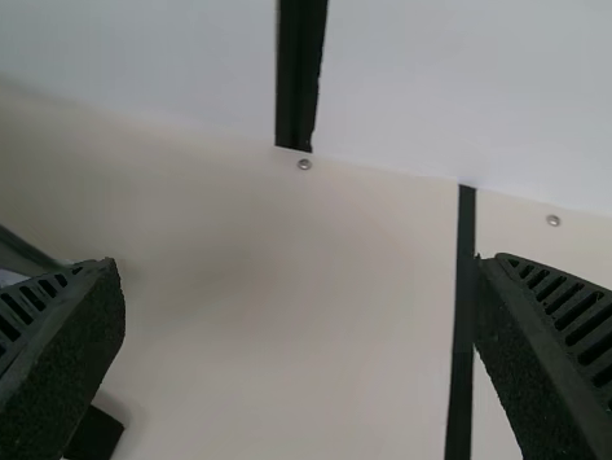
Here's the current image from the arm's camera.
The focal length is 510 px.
1. Find the depth of point (401, 345). Give it in millimetres.
It's about 406 millimeters away.
2. Which lies at the greater depth: point (516, 416) or point (207, 92)?
Point (207, 92) is farther.
3. Range to point (124, 80)? Give it in millimetres.
509 millimeters.
4. whether point (110, 372) is farther from the viewer than point (87, 125)
Yes or no?
No.
5. What's the range from the camera to point (338, 301)? Give it in millimetres.
Roughly 427 millimeters.
6. Length of the straight line joining point (207, 92) and point (401, 345)? Give it in millimetres.
Approximately 298 millimeters.
